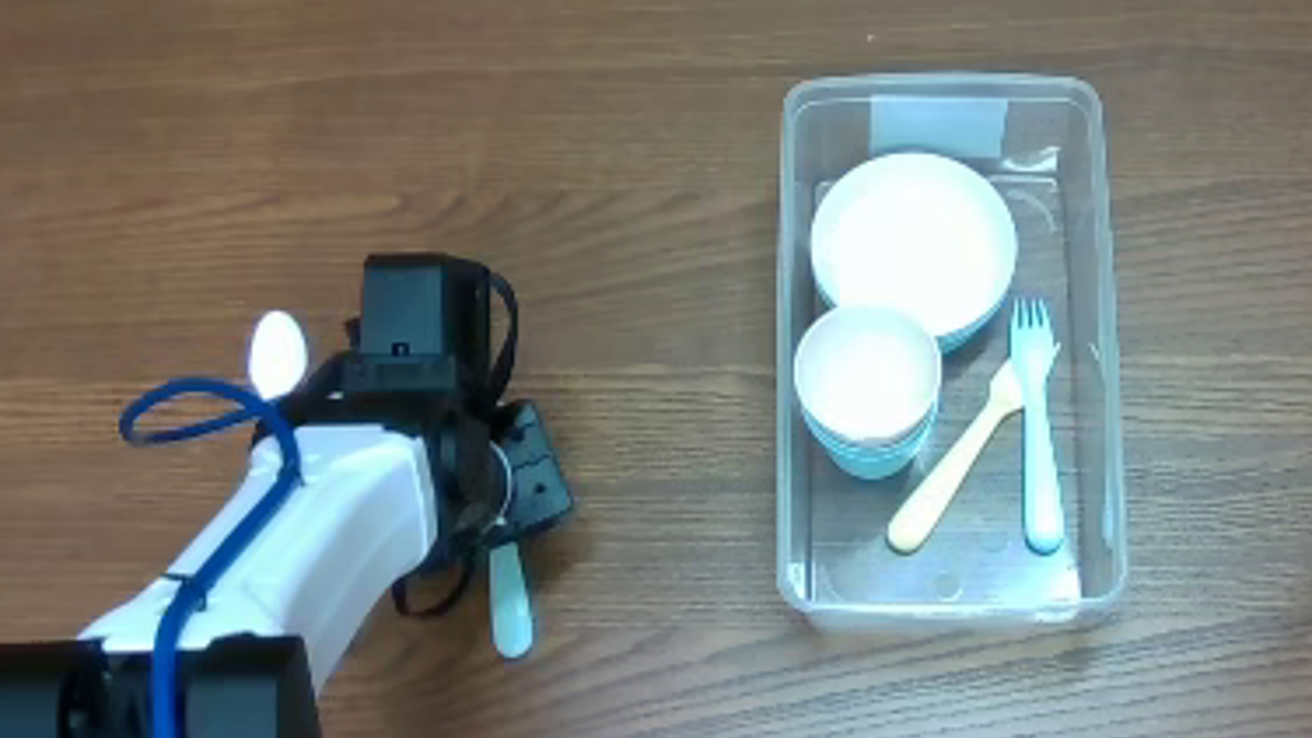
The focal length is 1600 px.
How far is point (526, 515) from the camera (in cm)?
83.3
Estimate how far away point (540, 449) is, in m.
0.838
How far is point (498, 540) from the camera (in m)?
0.830
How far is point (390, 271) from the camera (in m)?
0.723
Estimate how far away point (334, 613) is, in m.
0.547
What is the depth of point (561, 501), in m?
0.835
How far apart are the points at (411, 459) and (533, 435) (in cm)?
21.7
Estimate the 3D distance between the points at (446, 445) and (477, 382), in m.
0.085
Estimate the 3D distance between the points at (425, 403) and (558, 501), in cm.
18.7
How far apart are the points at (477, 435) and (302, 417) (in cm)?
7.5
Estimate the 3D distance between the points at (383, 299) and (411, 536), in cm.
14.5
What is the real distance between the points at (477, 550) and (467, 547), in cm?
0.6
